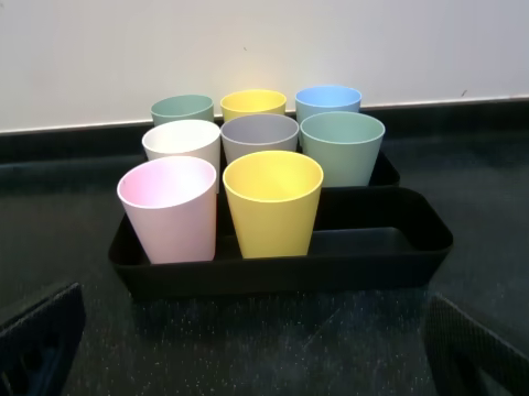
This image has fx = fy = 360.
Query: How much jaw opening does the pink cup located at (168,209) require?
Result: approximately 6.5 cm
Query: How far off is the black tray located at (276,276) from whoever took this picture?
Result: approximately 27.2 cm
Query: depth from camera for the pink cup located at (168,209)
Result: approximately 24.2 cm
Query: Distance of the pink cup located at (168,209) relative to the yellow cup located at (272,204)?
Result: approximately 7.0 cm
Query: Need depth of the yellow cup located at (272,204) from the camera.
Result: approximately 23.7 cm
